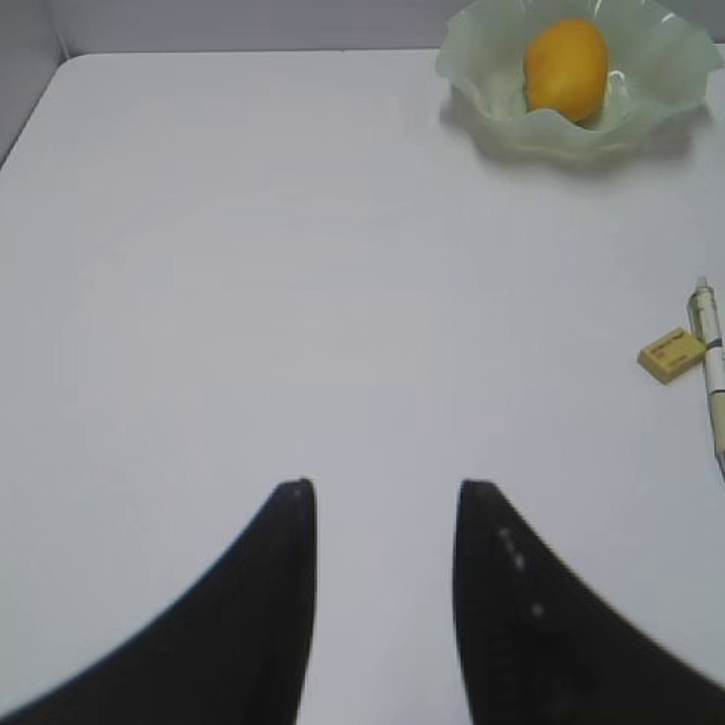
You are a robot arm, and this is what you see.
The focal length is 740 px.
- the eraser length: 3.4 cm.
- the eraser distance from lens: 42.8 cm.
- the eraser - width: 2.3 cm.
